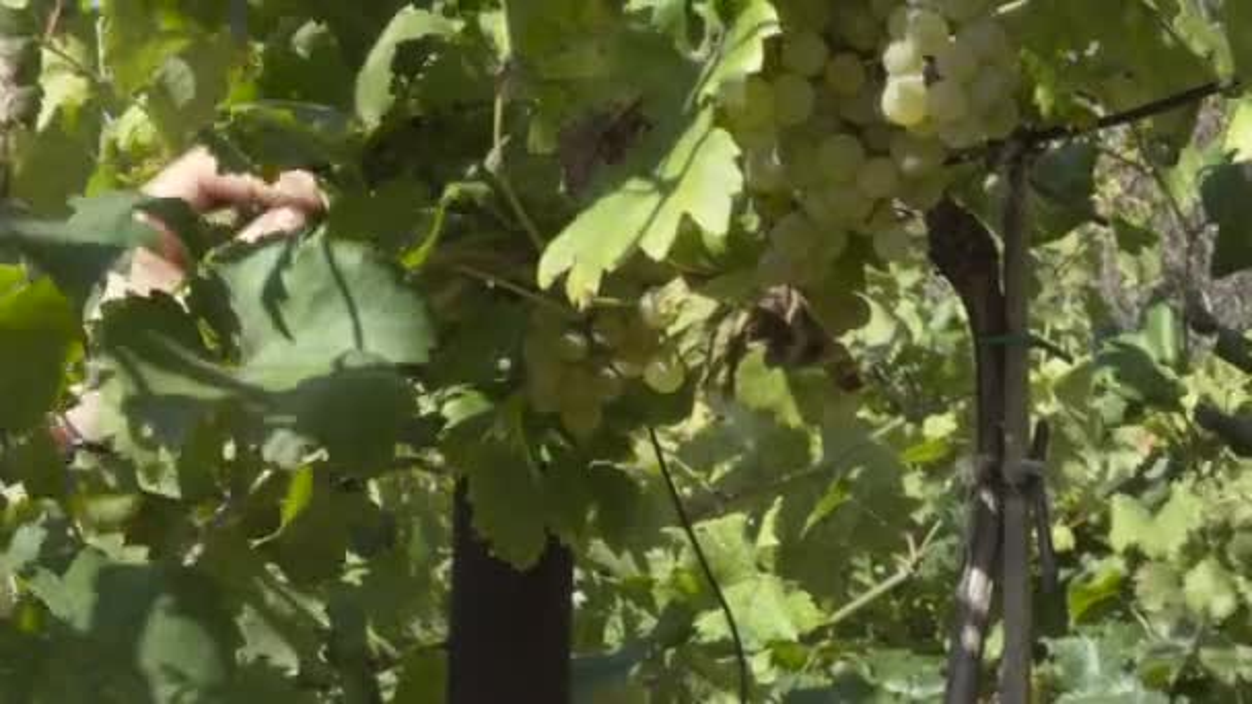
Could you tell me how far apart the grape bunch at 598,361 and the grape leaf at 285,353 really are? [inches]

roughly 7.2 in

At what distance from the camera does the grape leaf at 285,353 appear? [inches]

roughly 60.5 in

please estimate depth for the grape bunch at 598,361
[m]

roughly 1.653 m

